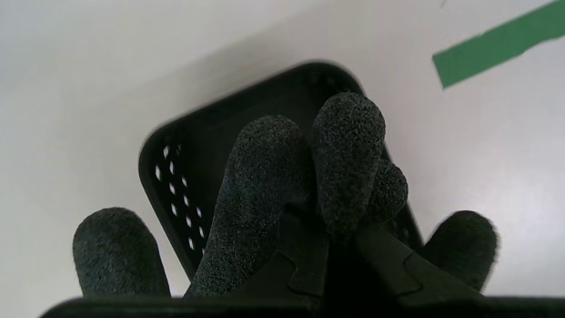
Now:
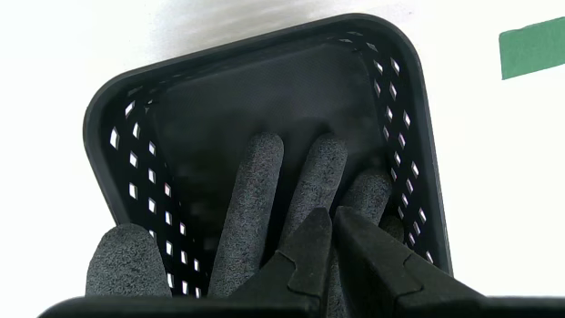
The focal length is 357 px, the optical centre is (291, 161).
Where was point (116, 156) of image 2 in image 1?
[160, 185]
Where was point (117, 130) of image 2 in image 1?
[159, 167]
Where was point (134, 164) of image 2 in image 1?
[172, 192]
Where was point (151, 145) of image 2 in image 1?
[183, 178]
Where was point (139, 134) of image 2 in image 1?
[174, 170]
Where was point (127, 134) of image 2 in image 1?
[166, 170]
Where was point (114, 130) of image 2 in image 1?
[157, 167]
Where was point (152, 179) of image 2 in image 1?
[187, 203]
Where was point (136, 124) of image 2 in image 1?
[171, 162]
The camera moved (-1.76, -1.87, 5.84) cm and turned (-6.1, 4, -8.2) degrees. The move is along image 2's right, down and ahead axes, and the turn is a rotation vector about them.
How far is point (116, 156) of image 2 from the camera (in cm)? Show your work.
Same point in image 1: (160, 185)
Lens distortion: small
Corrected for the turn = (160, 185) rotated by (6.1, -4, 8.2) degrees = (131, 126)
Shift in y = 126 − 156 = -30 px
Pixels from centre = 126 − 161 = -35 px
Depth = (focal length × move down − pixels from centre × move ahead) / shift = (357 × (-1.87) − (-35) × 5.84) / (-30) = (-667.59 − (-204.4)) / (-30) = -463.19 / (-30) = 15.4 cm
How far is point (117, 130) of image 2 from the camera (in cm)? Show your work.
Same point in image 1: (159, 167)
Lens distortion: small
Corrected for the turn = (159, 167) rotated by (6.1, -4, 8.2) degrees = (132, 107)
Shift in y = 107 − 130 = -23 px
Pixels from centre = 107 − 161 = -54 px
Depth = (focal length × move down − pixels from centre × move ahead) / shift = (357 × (-1.87) − (-54) × 5.84) / (-23) = (-667.59 − (-315.36)) / (-23) = -352.23 / (-23) = 15.3 cm
